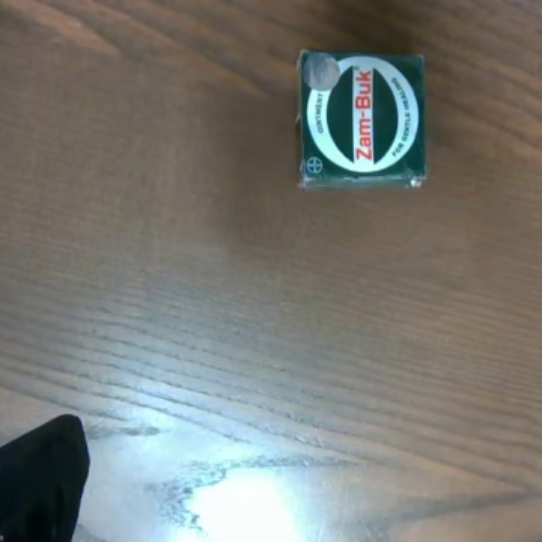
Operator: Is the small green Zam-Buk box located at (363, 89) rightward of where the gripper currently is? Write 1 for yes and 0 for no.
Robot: 1
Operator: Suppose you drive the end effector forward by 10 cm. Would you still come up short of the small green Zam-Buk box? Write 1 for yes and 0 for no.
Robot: 1
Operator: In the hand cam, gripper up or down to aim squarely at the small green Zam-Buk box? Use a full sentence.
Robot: In the camera picture, the vertical way to aim at the small green Zam-Buk box is up.
